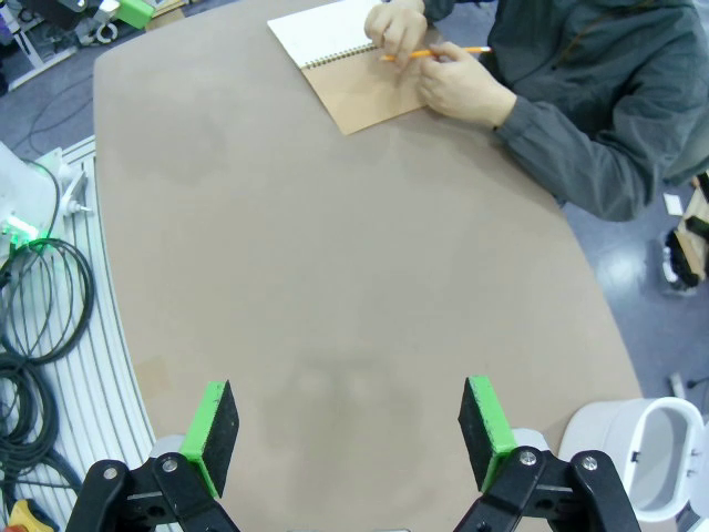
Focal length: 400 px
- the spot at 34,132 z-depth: 1480 mm.
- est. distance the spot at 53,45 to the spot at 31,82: 247 mm.
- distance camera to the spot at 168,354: 427 mm.
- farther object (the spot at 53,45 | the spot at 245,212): The spot at 53,45.
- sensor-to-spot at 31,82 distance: 1573 mm.
